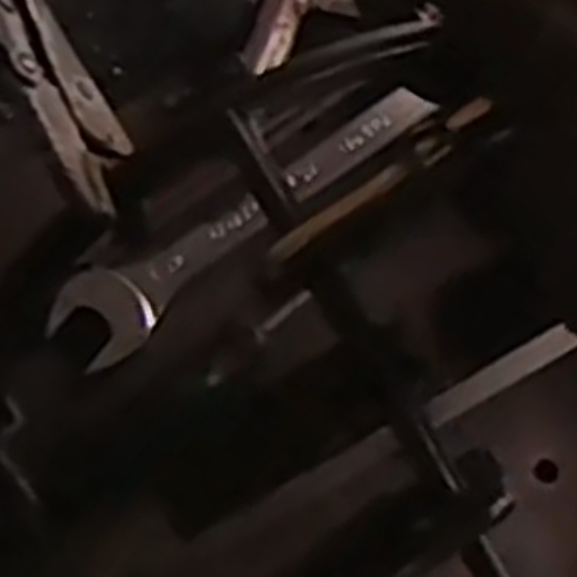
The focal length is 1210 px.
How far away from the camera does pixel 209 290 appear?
1.455ft

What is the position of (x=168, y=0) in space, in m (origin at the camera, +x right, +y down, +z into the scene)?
(-0.053, -0.127, 0.528)

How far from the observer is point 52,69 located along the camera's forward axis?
1.167ft

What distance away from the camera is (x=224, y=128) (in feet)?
1.13

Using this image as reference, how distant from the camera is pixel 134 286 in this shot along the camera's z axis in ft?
1.48

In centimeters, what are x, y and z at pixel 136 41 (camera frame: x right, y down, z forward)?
(-6.7, -10.7, 52.2)

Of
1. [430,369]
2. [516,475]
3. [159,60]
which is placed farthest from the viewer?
[159,60]

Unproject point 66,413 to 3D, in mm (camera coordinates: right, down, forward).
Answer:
(-78, 44, 435)

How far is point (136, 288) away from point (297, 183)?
72mm

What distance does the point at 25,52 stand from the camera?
345mm

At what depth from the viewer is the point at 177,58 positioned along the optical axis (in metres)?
0.51

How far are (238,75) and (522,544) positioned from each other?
0.18 meters

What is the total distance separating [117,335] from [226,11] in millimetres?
161

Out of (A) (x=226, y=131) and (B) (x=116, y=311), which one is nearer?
(A) (x=226, y=131)

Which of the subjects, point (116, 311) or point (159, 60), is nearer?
point (116, 311)

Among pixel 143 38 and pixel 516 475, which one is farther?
pixel 143 38

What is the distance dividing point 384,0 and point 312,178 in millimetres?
85

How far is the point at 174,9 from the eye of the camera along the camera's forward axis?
0.53 metres

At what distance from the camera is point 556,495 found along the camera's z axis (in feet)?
1.35

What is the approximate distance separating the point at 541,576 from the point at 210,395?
0.12 metres

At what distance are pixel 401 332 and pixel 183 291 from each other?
0.423 ft

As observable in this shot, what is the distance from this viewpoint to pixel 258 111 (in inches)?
13.59

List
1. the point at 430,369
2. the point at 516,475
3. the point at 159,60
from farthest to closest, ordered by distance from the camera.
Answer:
the point at 159,60 → the point at 516,475 → the point at 430,369
